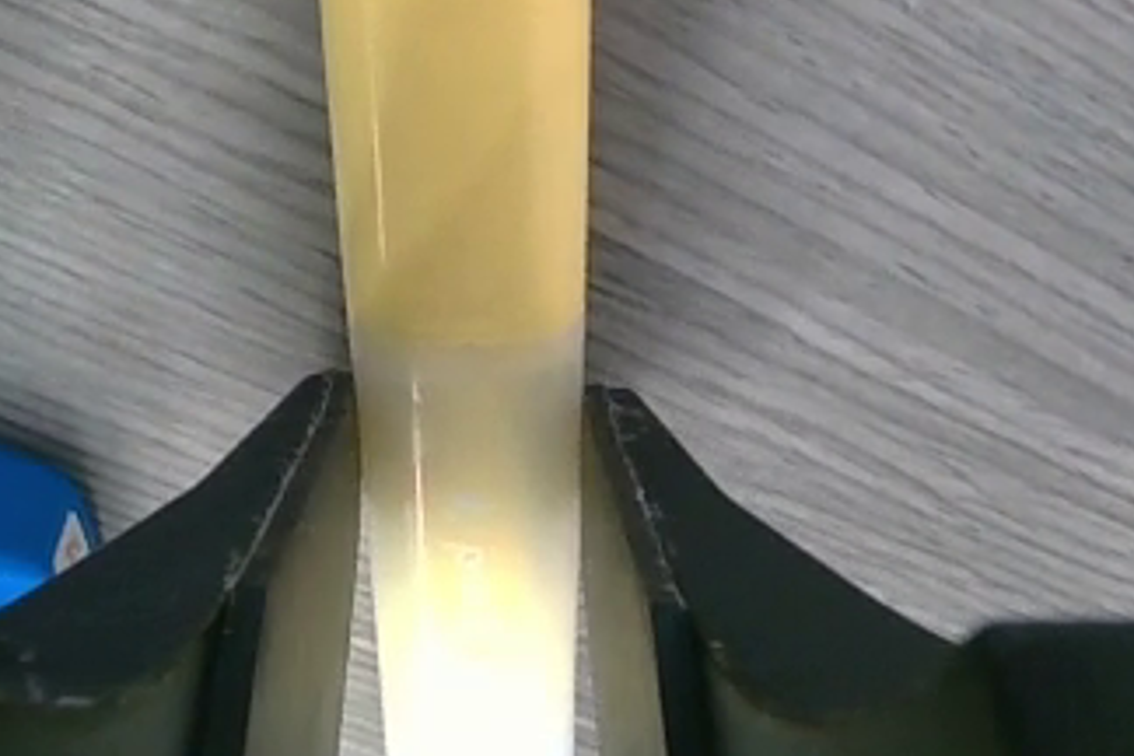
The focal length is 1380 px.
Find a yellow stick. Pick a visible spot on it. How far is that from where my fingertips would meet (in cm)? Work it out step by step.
Where the fingertips would meet: pixel (469, 406), depth ≈ 14.9 cm
Yellow stick: pixel (460, 208), depth ≈ 12.3 cm
Ahead = object depth − fingertip depth = 12.3 − 14.9 = -2.6 cm
Right of the fingertips ≈ 0.0 cm
Down from the fingertips ≈ -2.1 cm
Distance = √(ahead² + right² + down²) = √((-2.6)² + 0.0² + (-2.1)²) = 3.3 cm
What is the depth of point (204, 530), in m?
0.10
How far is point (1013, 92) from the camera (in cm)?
14.3
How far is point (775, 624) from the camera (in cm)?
8.1
